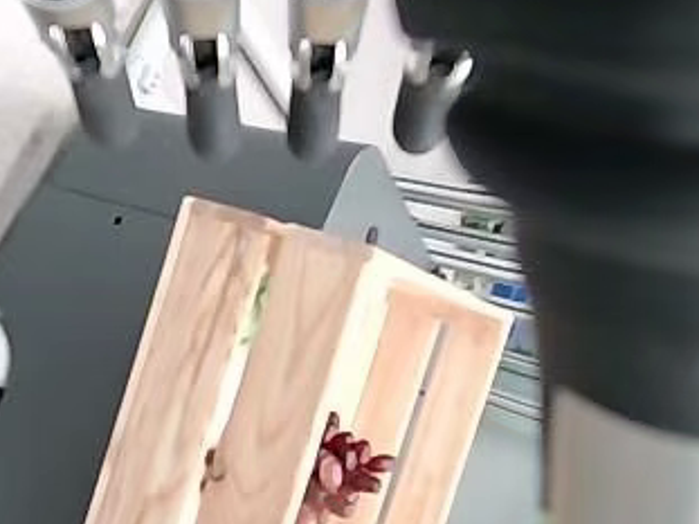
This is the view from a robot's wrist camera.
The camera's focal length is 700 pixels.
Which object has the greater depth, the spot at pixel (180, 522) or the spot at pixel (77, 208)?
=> spot at pixel (77, 208)
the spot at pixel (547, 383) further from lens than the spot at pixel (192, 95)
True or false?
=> false
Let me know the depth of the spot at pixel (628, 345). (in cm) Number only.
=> 6.2
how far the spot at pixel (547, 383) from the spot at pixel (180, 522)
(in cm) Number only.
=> 35.2
